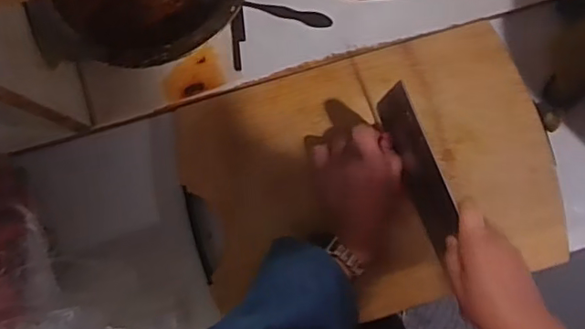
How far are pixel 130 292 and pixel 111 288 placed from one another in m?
0.021

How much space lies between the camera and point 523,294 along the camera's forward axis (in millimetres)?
450

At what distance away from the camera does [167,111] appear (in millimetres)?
615

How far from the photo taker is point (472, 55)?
0.612 metres

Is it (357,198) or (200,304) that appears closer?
(357,198)

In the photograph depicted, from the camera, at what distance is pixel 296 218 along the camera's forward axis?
603 millimetres

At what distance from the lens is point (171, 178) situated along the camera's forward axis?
0.639 m

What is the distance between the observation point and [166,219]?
24.59 inches

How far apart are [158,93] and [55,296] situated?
0.231 m

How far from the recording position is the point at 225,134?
0.607 meters

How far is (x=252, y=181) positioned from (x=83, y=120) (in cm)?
19.2

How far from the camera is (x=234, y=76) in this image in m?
0.613

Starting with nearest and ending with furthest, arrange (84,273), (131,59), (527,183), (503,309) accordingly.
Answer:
(503,309)
(131,59)
(84,273)
(527,183)

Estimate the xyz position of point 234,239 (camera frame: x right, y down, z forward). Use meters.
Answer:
(-0.062, 0.080, 0.596)

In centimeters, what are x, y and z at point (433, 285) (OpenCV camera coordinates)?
(15.4, 13.2, 60.9)

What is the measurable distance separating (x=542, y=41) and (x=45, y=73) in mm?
538

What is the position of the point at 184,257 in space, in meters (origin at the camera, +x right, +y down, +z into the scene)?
(-0.119, 0.102, 0.619)

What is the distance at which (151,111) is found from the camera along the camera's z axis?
2.008 ft

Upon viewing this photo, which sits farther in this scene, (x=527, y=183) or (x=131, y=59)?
(x=527, y=183)

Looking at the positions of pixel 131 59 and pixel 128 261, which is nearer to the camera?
pixel 131 59

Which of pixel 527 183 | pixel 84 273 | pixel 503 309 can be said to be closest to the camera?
pixel 503 309

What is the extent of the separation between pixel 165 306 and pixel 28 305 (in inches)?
5.23

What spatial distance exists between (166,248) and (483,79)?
39.3cm
